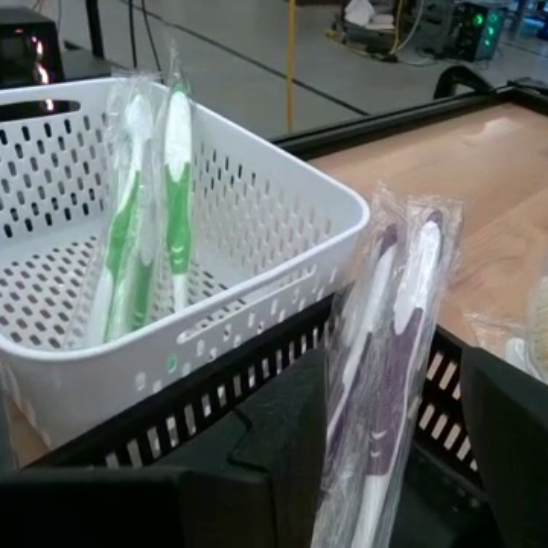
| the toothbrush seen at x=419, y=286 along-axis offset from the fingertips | 0.078 metres |
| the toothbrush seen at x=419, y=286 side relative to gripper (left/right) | right |
